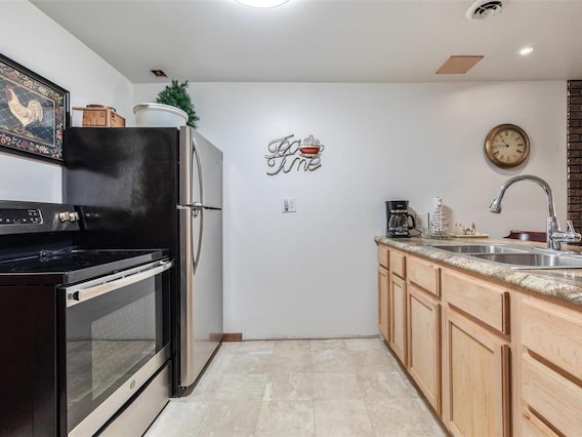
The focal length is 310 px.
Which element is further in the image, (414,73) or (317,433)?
(414,73)

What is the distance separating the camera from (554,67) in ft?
7.80

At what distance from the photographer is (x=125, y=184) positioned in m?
1.84

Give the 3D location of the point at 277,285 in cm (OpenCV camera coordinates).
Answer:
(-11, 58, 268)

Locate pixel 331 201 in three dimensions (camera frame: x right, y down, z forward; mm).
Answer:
(354, -146, 2686)

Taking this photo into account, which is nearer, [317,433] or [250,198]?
[317,433]

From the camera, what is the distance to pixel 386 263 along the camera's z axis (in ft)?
7.73

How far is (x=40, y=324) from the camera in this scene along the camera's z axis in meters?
1.06

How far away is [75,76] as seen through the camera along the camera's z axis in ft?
6.84

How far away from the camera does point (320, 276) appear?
268 centimetres

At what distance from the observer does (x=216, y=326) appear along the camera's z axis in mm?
2410

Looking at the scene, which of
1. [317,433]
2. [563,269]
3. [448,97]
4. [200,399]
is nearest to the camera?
[563,269]

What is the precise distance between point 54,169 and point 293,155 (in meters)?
1.63

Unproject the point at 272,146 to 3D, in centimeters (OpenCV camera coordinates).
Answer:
(-16, -62, 268)

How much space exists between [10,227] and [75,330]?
2.17 ft

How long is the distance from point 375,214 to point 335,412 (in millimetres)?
1557

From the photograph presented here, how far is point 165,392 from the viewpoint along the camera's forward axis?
1790 mm

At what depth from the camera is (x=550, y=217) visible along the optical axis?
1401 millimetres

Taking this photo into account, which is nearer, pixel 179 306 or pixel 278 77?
pixel 179 306

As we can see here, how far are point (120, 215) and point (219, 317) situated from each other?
44.4 inches

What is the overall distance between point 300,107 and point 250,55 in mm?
610

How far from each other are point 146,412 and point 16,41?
6.60ft

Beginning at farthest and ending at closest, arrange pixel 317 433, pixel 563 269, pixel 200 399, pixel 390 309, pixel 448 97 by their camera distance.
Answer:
pixel 448 97, pixel 390 309, pixel 200 399, pixel 317 433, pixel 563 269
